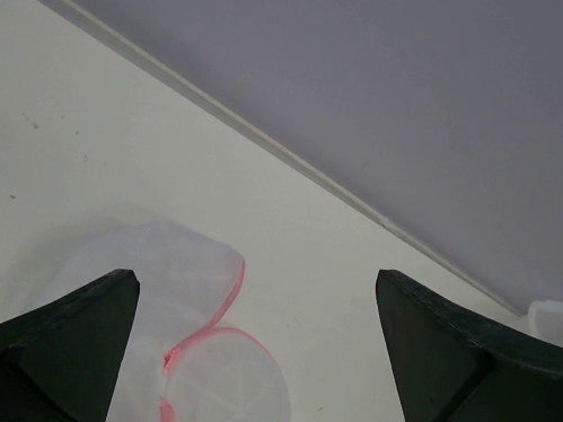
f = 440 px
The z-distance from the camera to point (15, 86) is 0.419 m.
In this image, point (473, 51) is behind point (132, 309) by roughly 0.278 m.
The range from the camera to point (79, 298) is 0.111 m.
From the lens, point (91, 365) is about 0.110 m away.
